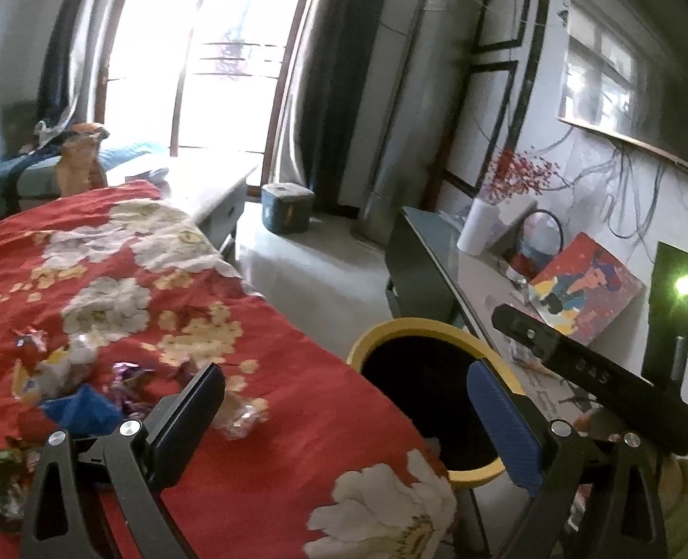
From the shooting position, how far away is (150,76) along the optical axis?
1565mm

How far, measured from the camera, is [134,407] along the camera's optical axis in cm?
15.3

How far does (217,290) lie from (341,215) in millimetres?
1889

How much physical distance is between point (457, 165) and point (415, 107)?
0.423 m

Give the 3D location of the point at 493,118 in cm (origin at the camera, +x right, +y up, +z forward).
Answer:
(76.3, 82.7, 123.1)

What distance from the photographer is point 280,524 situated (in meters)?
0.133

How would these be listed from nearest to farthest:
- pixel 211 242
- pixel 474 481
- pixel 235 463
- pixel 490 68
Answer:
pixel 235 463 < pixel 474 481 < pixel 211 242 < pixel 490 68

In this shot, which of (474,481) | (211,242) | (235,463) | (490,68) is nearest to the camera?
(235,463)

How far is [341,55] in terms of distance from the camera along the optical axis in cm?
143.3

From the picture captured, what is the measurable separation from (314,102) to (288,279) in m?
1.084

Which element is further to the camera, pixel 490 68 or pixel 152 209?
pixel 490 68

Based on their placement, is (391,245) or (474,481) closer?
(474,481)

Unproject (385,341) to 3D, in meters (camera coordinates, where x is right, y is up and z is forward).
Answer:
(0.059, -0.088, 0.421)

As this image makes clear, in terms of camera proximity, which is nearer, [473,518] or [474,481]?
[474,481]

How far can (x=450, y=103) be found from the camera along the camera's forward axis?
1483 millimetres

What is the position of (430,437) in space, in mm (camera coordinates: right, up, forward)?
(158, -284, 471)

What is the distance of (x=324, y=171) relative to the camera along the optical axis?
1867 mm

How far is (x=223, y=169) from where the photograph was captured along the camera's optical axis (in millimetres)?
1287

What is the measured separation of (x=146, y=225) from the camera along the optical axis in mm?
393

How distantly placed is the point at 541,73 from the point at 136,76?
8.850 ft

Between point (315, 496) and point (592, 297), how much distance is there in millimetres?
830

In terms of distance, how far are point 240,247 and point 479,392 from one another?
156.2 cm

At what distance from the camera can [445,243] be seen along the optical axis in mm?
1025
